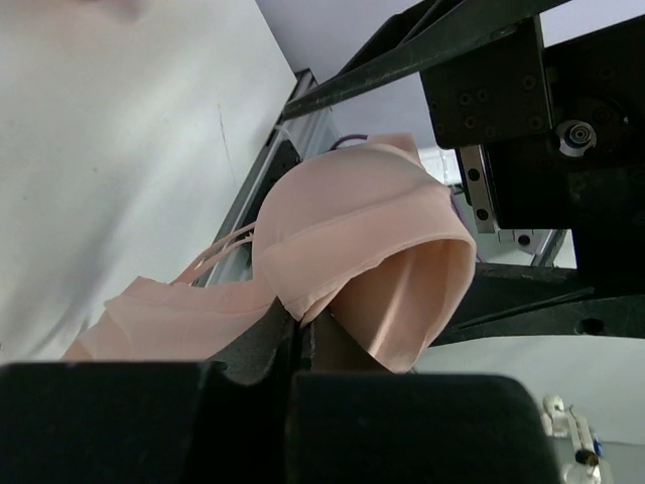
the surface at (x=508, y=446) distance from viewpoint	29 mm
the pink bra at (x=353, y=232) distance from viewpoint	105 mm
the surface at (x=440, y=128) distance from viewpoint	176 mm
the surface at (x=584, y=96) distance from viewpoint	145 mm
the surface at (x=636, y=357) distance from viewpoint	1006 mm
the surface at (x=174, y=208) distance from viewpoint	393 mm
